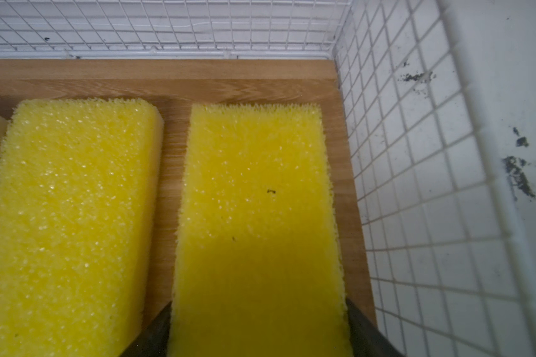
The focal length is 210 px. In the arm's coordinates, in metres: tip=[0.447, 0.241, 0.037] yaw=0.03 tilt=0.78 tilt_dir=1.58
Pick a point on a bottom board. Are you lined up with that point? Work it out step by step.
Bottom board: pixel (168, 82)
Going straight down, the gripper lands at: (258, 309)
Error right in the image ≈ -0.058 m
Error up in the image ≈ 0.123 m
Image right, in the arm's axes = (cos(yaw), sin(yaw)) = (cos(0.03), sin(0.03)) = (1.000, 0.030)
Image up, in the arm's axes = (-sin(yaw), cos(yaw)) = (-0.030, 1.000)
Move = error right * image right + error up * image up = -0.058 * (1.000, 0.030) + 0.123 * (-0.030, 1.000) = (-0.062, 0.121) m
New position = tip + move = (0.447, 0.241) + (-0.062, 0.121) = (0.385, 0.362) m
Distance to move = sqrt((-0.062)^2 + 0.121^2) = 0.136 m
Lined up (within 0.02 m)? 0.136 >= 0.02, so no
